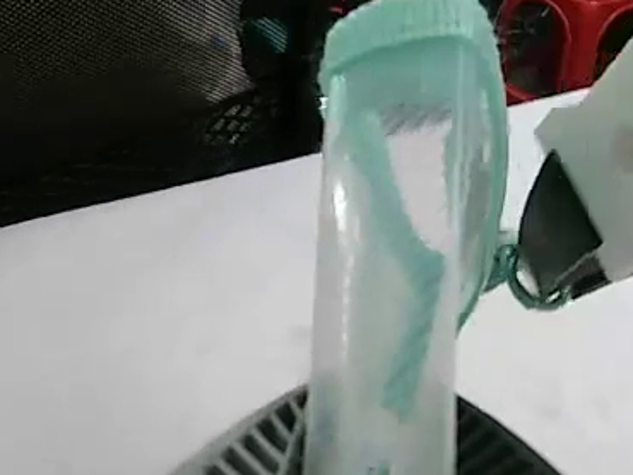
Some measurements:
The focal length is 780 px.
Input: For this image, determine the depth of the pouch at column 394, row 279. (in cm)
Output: 13.8cm
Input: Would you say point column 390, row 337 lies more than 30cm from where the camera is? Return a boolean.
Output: False
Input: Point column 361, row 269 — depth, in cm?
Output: 14.0cm
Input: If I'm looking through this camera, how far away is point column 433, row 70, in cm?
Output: 14.1cm
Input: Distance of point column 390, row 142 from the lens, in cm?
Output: 14.3cm
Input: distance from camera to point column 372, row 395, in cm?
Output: 13.3cm
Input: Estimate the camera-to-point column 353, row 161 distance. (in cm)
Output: 14.6cm
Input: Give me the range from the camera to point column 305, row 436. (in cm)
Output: 13.8cm
